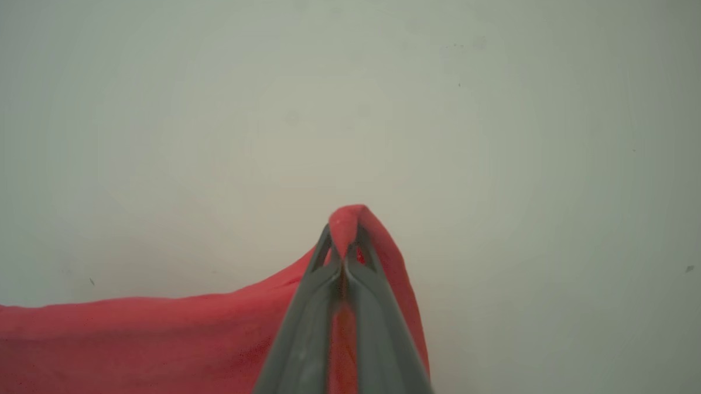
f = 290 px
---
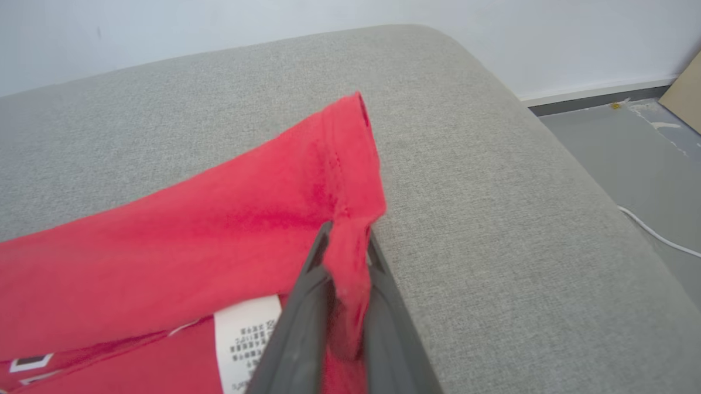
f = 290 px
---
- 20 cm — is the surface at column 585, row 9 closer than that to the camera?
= No.
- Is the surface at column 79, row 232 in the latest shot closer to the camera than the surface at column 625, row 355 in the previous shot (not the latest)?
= Yes.
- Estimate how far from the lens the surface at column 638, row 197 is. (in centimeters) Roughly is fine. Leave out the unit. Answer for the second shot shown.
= 55
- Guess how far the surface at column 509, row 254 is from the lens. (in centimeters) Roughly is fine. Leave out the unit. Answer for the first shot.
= 22
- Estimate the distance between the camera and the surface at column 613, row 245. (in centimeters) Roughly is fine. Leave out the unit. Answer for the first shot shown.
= 20
